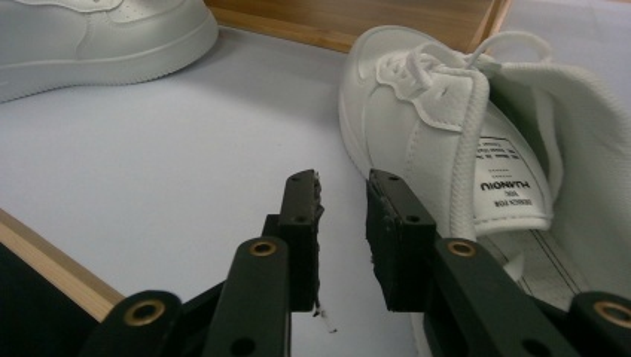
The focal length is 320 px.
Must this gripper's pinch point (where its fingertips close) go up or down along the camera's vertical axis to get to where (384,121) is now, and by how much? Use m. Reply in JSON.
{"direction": "up", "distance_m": 0.035}

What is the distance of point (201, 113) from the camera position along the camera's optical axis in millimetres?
286

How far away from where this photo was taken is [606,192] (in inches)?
4.50

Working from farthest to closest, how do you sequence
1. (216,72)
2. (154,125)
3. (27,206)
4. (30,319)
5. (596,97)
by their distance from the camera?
(216,72) → (154,125) → (27,206) → (30,319) → (596,97)

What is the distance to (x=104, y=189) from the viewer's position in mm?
238

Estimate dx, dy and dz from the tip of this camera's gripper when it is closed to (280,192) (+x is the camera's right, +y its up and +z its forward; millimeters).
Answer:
(-33, -4, 114)

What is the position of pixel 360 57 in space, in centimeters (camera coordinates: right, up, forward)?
(3.2, 8.3, 22.2)

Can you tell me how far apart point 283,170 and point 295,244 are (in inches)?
6.48

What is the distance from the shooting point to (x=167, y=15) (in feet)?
0.98

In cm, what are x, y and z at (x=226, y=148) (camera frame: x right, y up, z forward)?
(-7.0, 2.4, 25.7)

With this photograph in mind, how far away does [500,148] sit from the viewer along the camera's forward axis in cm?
14.3

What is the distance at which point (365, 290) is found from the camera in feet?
0.59

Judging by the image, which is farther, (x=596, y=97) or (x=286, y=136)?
(x=286, y=136)

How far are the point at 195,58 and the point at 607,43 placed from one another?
0.41 metres

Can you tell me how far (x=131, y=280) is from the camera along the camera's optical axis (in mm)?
192

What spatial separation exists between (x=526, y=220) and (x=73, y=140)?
32.9 cm

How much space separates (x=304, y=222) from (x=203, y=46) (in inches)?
12.23

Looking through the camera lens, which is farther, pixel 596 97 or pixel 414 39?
pixel 414 39

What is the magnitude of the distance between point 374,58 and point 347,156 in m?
0.07

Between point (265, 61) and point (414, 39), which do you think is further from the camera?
point (265, 61)

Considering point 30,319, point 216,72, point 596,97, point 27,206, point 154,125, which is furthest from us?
point 216,72

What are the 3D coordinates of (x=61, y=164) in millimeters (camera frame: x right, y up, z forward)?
(-203, 11, 258)

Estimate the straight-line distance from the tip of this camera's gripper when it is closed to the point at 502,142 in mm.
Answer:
86

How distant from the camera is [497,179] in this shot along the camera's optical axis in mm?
131

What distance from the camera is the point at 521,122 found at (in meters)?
0.15

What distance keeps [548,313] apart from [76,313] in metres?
0.22

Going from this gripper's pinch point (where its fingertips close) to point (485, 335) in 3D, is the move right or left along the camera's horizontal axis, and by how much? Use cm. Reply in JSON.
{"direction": "right", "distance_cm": 1.7}
